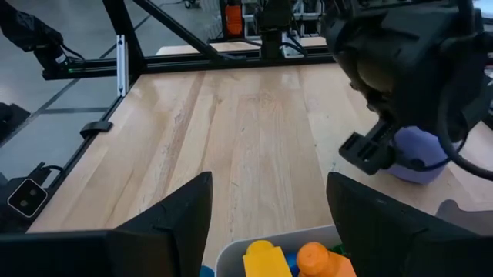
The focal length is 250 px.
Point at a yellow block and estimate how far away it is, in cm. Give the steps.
Location: (264, 260)
Endpoints: (243, 258), (284, 258)
Apparent size = 284 − 243 = 41 px
Real size ≈ 3.2 cm
Depth = focal length × real size / apparent size = 250 × 3.2 / 41 = 19.5 cm
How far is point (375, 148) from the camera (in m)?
0.269
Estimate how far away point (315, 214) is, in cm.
32.4
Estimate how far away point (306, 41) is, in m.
0.712
